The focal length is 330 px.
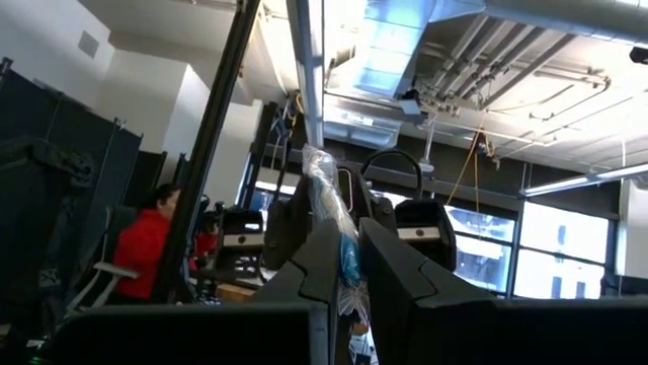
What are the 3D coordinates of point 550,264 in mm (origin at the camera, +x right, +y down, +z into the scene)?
(2955, 1104, 4222)

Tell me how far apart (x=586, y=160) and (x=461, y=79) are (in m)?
2.100

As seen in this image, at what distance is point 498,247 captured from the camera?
4327 mm

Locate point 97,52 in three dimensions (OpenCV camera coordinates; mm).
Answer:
(-2463, -1386, 3561)

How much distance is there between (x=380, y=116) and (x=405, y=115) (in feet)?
0.929

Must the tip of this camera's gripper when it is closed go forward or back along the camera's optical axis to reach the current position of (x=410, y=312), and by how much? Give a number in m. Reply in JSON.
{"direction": "back", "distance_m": 0.047}

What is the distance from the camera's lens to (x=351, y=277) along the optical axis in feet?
0.299

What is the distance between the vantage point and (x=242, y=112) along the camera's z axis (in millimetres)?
4038

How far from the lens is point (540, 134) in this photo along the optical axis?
12.024ft

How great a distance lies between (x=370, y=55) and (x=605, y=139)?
2719mm

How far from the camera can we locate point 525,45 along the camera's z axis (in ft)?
8.376

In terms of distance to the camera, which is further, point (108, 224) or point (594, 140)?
point (594, 140)

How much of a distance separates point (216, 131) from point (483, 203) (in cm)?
440.7

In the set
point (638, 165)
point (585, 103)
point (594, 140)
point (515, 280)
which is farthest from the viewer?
point (515, 280)

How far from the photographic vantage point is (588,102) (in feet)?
9.940

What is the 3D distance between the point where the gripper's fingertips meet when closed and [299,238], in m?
0.090

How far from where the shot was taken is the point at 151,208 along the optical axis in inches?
88.04

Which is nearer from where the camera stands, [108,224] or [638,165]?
[108,224]

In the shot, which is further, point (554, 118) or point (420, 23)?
point (554, 118)

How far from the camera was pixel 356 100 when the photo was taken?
3764 millimetres

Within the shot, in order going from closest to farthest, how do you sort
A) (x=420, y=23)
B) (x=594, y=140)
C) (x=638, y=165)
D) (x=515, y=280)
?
1. (x=420, y=23)
2. (x=638, y=165)
3. (x=594, y=140)
4. (x=515, y=280)

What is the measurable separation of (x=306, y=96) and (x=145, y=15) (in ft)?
6.356

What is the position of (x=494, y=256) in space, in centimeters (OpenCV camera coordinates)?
(227.0, 101.5, 431.3)

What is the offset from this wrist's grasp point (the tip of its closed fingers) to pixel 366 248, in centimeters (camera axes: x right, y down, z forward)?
(0.1, 0.1, -1.8)

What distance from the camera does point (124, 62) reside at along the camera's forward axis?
3.758m

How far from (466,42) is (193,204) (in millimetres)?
2743

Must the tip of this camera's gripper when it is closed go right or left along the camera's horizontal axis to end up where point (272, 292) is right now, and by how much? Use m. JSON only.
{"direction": "left", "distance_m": 0.020}
